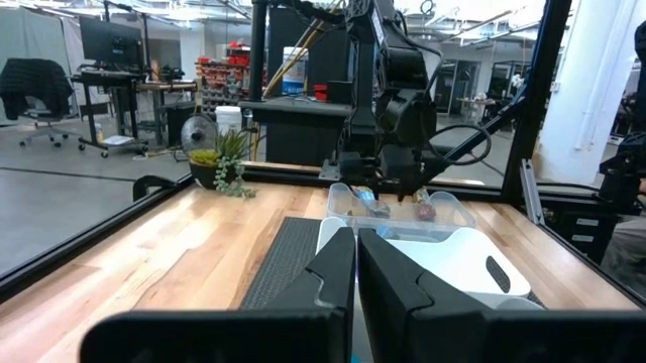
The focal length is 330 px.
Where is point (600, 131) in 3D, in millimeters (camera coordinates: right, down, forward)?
(2170, -426, 2559)

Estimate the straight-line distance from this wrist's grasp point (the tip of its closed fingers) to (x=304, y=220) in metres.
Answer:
0.488

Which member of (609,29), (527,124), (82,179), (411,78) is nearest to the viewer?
(411,78)

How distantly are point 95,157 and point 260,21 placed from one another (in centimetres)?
330.3

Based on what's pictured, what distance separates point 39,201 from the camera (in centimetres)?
247.8

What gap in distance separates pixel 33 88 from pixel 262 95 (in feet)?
11.966

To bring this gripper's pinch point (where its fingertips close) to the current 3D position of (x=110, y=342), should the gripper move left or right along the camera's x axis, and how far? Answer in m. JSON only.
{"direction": "left", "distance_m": 0.034}

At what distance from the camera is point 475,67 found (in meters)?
4.104

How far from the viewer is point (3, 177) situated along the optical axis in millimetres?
2840

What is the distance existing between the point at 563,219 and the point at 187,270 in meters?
0.915

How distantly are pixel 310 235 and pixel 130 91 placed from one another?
3886 mm

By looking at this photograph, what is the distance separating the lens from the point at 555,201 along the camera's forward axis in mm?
841

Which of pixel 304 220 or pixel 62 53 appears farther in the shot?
pixel 62 53

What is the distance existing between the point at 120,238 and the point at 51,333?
0.662 feet

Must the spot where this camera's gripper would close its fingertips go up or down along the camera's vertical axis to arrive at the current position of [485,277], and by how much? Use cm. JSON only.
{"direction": "down", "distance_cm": 9.1}

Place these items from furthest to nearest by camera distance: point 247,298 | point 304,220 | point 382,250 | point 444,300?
point 304,220 > point 247,298 > point 382,250 > point 444,300

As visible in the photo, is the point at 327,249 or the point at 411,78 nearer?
the point at 327,249

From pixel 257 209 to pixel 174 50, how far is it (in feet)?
15.348

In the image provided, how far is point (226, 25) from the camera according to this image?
14.450ft

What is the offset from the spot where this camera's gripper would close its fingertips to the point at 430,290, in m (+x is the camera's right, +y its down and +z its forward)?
(0.011, 0.002, -0.045)

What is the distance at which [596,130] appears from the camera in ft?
8.420

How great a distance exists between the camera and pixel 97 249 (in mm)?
482

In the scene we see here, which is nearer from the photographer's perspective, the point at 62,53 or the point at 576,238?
the point at 576,238

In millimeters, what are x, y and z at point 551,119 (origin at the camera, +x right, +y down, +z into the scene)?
(1961, -573, 2814)

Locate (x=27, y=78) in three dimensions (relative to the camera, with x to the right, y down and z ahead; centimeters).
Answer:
(-309.7, -111.4, 335.6)

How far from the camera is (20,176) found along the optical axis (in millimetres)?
2889

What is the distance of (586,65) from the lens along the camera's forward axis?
8.324ft
